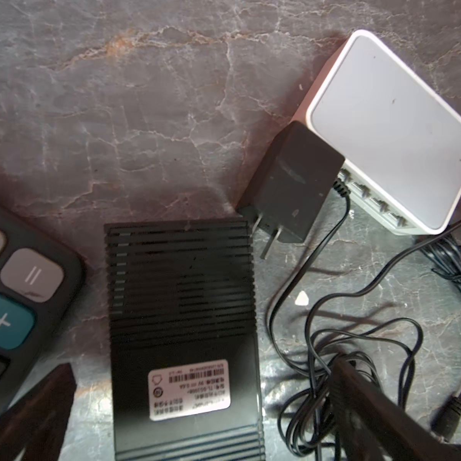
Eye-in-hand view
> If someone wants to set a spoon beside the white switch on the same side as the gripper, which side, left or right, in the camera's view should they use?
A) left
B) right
A
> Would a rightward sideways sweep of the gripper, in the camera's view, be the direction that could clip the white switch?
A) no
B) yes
B
